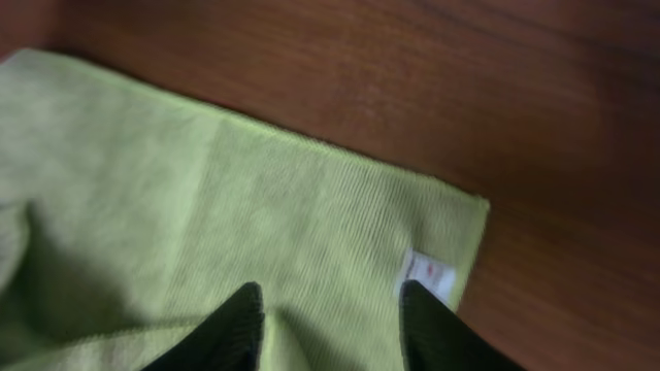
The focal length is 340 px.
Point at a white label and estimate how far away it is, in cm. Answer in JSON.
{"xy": [423, 269], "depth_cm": 16.0}
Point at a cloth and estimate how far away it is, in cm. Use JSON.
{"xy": [172, 201], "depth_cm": 18.7}
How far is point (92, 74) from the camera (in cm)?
20.5
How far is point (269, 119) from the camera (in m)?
0.181
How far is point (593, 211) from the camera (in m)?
0.149
